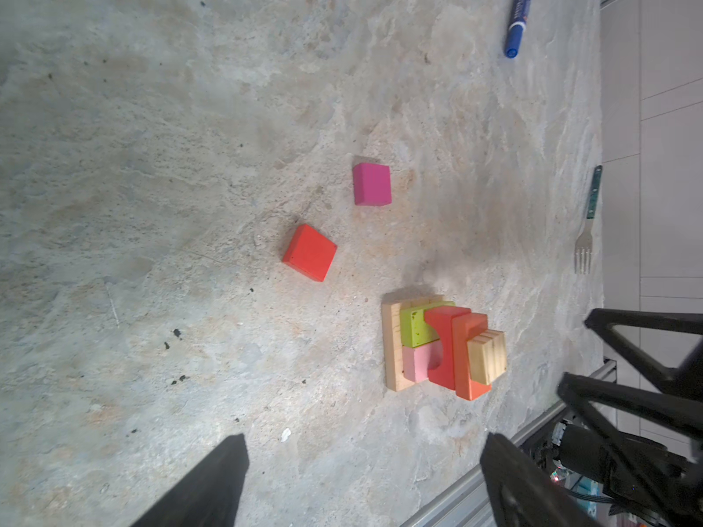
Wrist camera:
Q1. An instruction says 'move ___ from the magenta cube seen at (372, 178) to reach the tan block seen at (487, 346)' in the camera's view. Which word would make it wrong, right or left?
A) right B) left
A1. B) left

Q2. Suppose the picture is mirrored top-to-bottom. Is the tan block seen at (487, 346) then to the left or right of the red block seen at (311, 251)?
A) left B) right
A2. B) right

